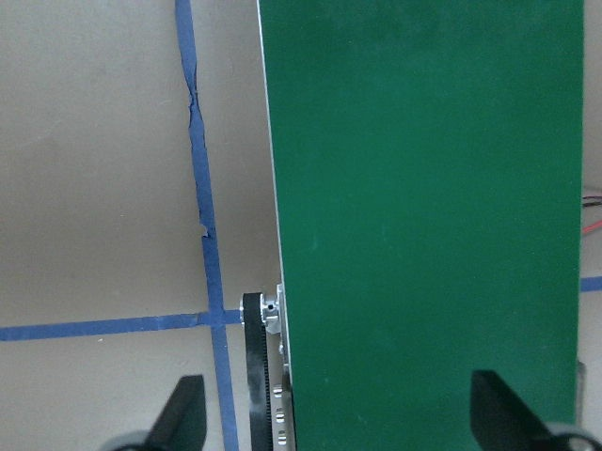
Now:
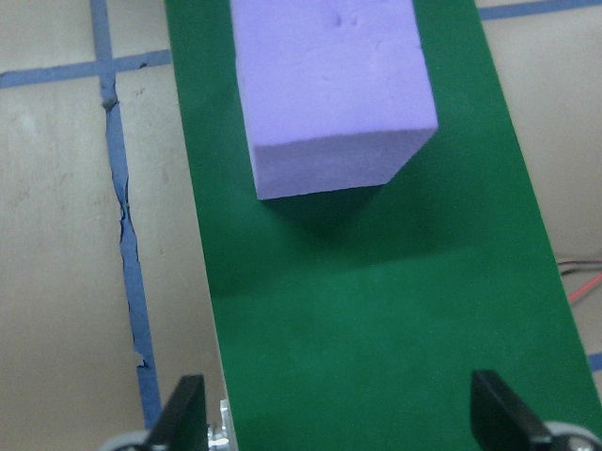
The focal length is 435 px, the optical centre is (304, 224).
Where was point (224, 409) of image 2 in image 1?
[279, 291]
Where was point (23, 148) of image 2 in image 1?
[95, 22]
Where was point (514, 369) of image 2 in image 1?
[519, 291]
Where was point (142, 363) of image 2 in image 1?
[206, 234]
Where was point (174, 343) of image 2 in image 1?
[234, 221]
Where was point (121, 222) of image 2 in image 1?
[190, 108]
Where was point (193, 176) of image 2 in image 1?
[270, 92]
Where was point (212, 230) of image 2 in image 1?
[283, 146]
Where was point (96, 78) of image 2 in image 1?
out of view
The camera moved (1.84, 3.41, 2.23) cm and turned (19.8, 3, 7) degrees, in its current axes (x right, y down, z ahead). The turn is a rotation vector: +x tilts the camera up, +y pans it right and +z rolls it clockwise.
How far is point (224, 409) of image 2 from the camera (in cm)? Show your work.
In image 1: (279, 291)
Lens distortion: small
Without the rotation = (279, 291) rotated by (-19.8, -3, -7) degrees = (271, 466)
Shift in y = 466 - 409 = 57 px
Pixels from centre = 466 - 224 = 242 px
Depth = (focal length * move down - pixels from centre * move ahead) / shift = (435 * 3.41 - 242 * 2.23) / 57 = (1483.35 - 539.66) / 57 = 943.69 / 57 = 16.6 cm
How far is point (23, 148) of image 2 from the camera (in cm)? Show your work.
In image 1: (95, 22)
Lens distortion: small
Without the rotation = (95, 22) rotated by (-19.8, -3, -7) degrees = (72, 208)
Shift in y = 208 - 148 = 60 px
Pixels from centre = 208 - 224 = -16 px
Depth = (focal length * move down - pixels from centre * move ahead) / shift = (435 * 3.41 - (-16) * 2.23) / 60 = (1483.35 - (-35.68)) / 60 = 1519.03 / 60 = 25.3 cm
